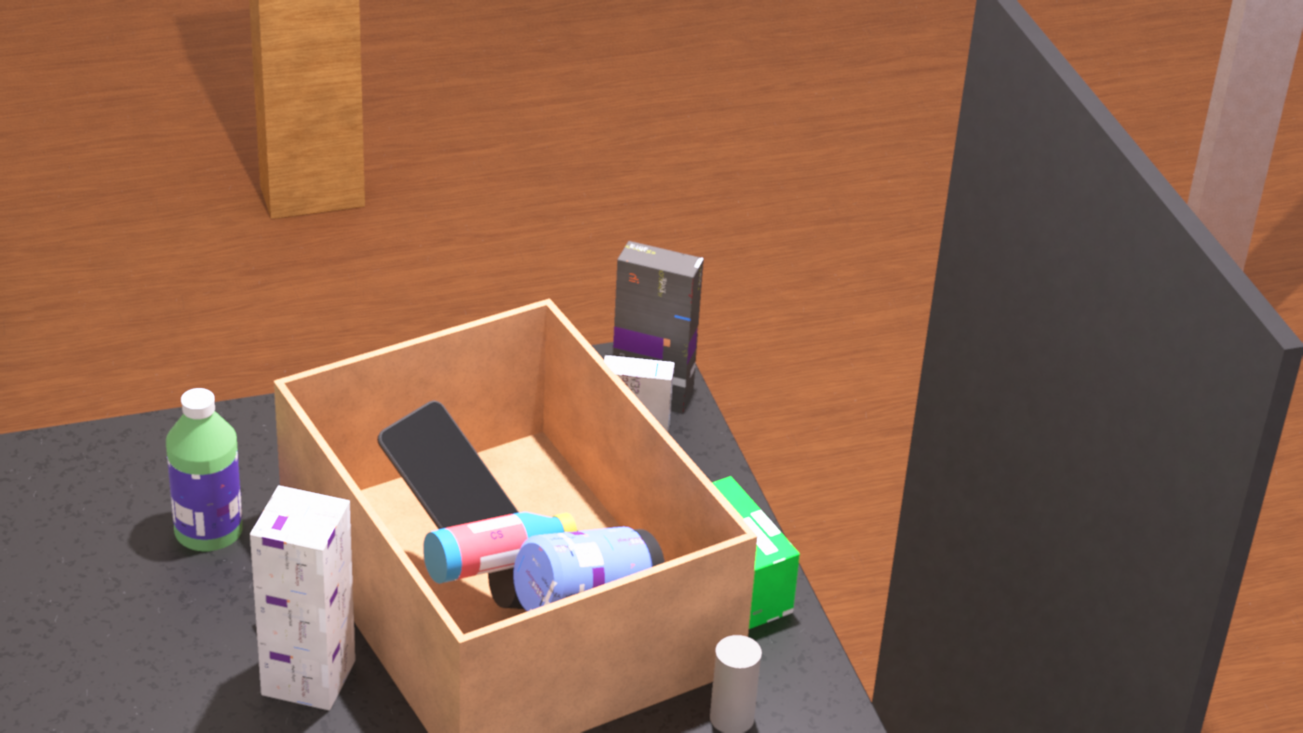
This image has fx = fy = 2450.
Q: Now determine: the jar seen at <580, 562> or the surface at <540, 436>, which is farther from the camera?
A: The surface at <540, 436>.
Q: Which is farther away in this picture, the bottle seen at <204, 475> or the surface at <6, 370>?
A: The surface at <6, 370>.
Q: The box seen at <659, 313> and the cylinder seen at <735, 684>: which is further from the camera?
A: The box.
